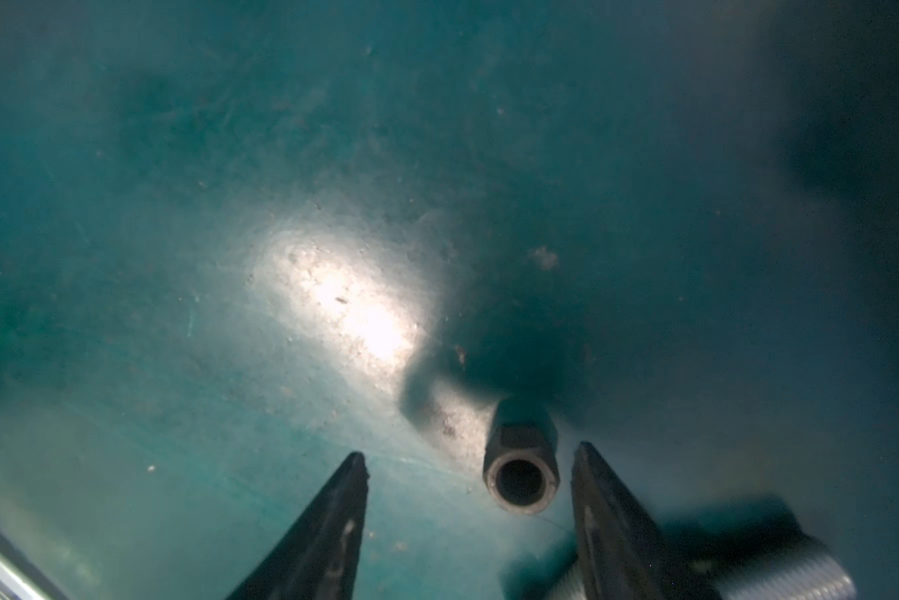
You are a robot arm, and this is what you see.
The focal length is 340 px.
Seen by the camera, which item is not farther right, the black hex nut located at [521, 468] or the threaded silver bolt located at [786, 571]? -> the black hex nut
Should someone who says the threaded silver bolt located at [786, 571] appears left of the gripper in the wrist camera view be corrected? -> yes
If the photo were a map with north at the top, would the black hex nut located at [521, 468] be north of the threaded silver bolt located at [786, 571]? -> yes
